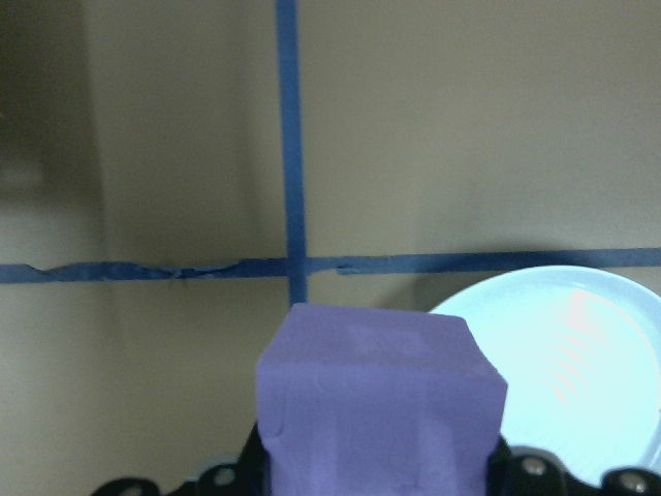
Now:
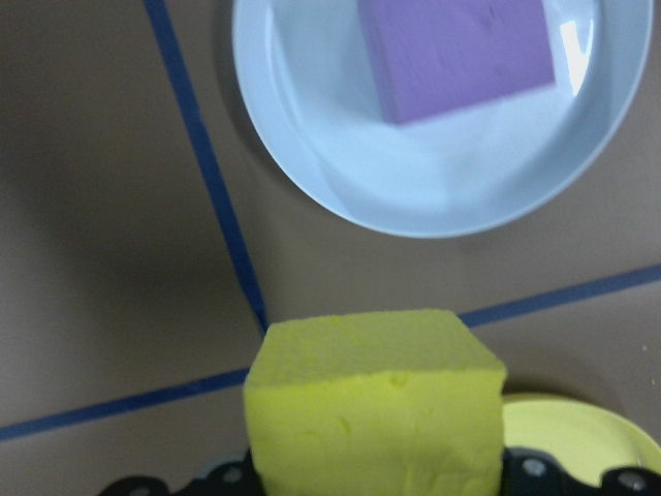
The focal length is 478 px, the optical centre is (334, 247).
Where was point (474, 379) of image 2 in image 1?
moved
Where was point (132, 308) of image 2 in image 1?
out of view
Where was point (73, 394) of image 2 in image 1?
out of view
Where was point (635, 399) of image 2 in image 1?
out of view
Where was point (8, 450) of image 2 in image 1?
out of view
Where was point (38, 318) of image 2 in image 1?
out of view
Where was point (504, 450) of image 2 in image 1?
on the gripper
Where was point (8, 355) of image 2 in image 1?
out of view
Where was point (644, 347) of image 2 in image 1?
out of view
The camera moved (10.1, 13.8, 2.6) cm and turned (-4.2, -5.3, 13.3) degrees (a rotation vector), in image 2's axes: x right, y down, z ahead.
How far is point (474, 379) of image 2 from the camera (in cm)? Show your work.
Match in image 1: it moved, so can't triangulate
Depth by eye ≈ 11.6 cm
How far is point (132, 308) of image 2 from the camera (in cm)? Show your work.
Match in image 1: out of view, so can't triangulate
Depth by eye ≈ 27.7 cm
